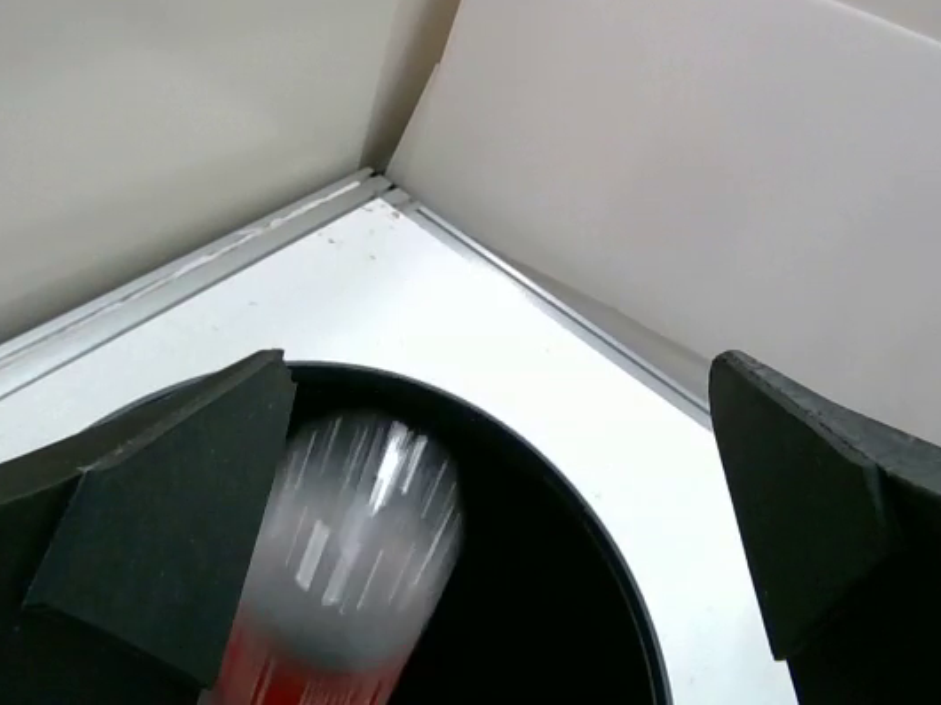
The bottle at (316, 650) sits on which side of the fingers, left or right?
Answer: Left
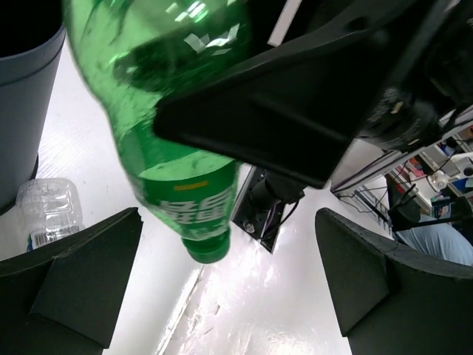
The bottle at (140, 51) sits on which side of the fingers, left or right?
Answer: Left
